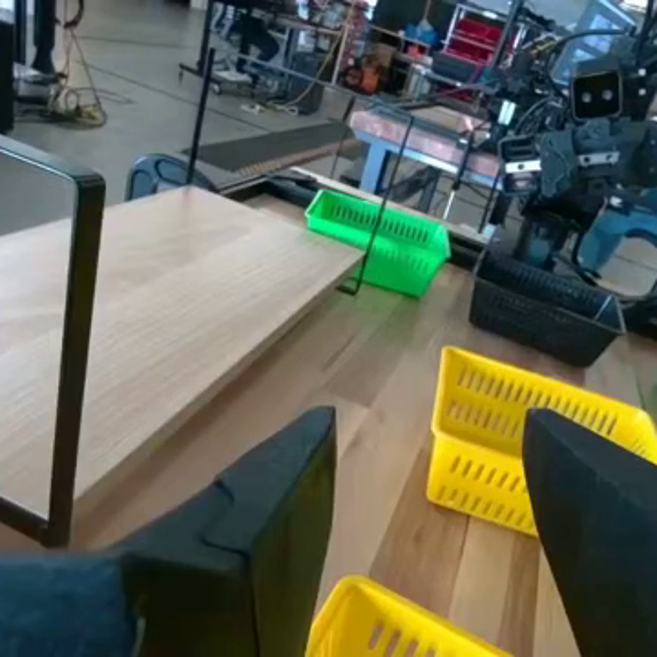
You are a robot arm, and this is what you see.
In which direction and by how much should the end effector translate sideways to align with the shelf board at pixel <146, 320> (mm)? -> Just about 162 mm to the left.
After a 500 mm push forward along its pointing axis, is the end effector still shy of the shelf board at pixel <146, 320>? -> no
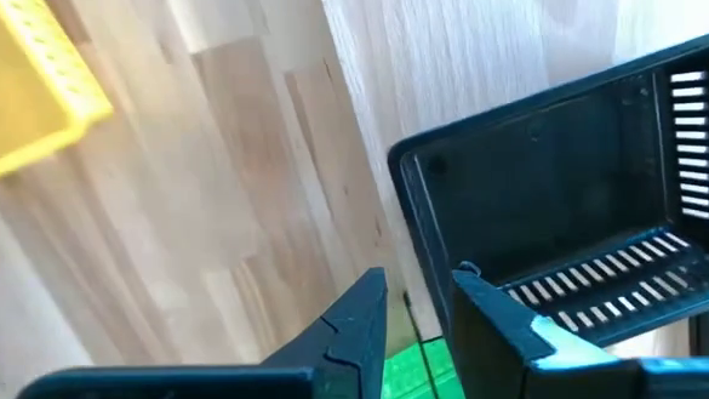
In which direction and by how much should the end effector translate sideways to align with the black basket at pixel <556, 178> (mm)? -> Just about 81 mm to the right.
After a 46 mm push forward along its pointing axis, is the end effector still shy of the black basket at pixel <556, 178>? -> yes
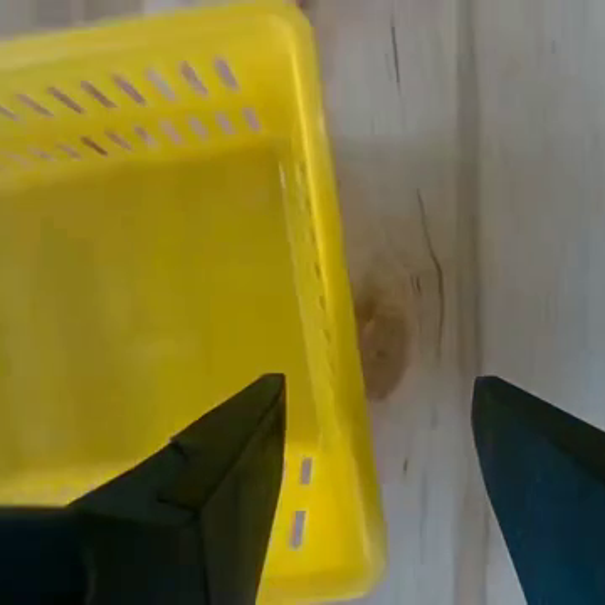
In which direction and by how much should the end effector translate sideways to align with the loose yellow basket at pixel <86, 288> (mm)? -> Just about 86 mm to the left.
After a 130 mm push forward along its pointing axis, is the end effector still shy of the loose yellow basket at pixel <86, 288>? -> no
